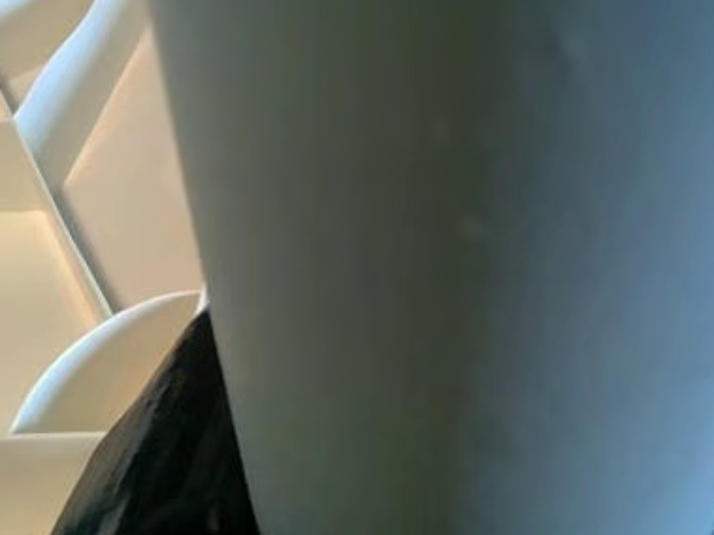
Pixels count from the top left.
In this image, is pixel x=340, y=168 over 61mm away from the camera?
no
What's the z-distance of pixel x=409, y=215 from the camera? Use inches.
Pixel x=409, y=215 sits about 1.8in away.
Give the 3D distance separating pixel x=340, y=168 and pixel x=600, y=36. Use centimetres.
They're about 1.7cm apart.
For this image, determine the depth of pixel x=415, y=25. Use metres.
0.040m, roughly.
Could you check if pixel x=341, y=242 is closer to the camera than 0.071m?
yes
